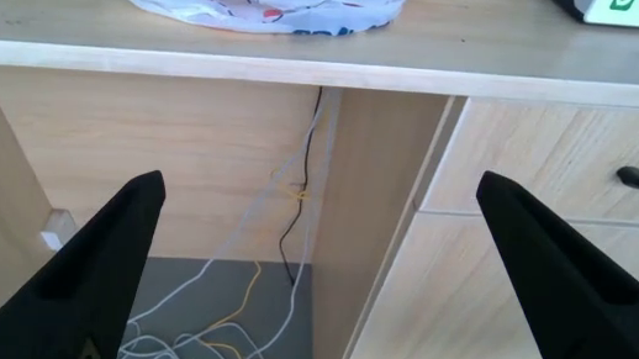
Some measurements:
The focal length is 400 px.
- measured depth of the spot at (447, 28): 352 mm.
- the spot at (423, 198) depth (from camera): 396 mm.
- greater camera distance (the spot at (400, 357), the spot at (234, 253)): The spot at (234, 253).
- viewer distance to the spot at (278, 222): 1103 mm.
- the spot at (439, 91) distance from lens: 308 mm.
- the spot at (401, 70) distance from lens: 295 mm.
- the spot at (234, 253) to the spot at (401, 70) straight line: 998 mm.
